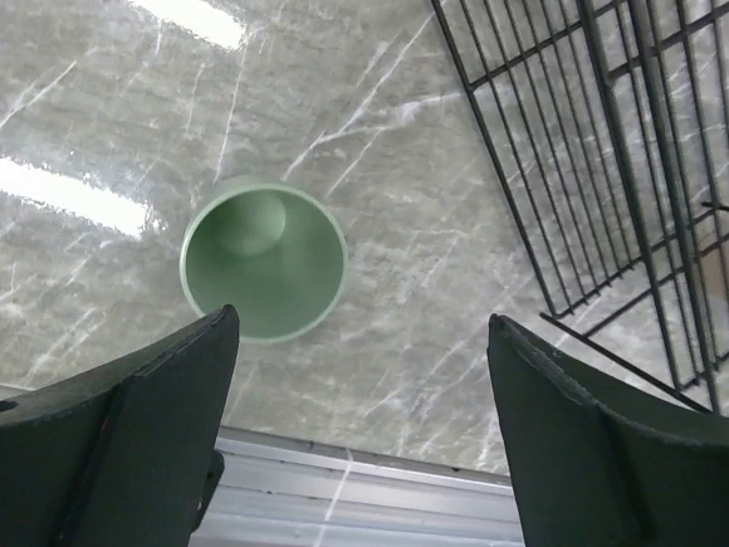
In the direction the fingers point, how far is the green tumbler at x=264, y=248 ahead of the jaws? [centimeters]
13.8 cm

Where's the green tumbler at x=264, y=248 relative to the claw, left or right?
left

